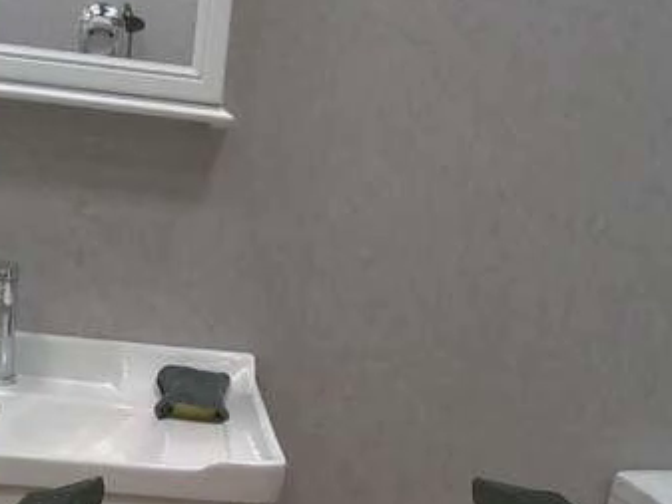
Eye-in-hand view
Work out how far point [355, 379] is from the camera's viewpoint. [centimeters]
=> 134.2 cm
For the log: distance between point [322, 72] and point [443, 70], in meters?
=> 0.200 m
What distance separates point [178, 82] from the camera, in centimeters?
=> 113.5 cm
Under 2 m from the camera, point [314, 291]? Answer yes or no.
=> yes
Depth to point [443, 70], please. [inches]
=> 52.1 in
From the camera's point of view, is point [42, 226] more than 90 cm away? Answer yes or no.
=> yes
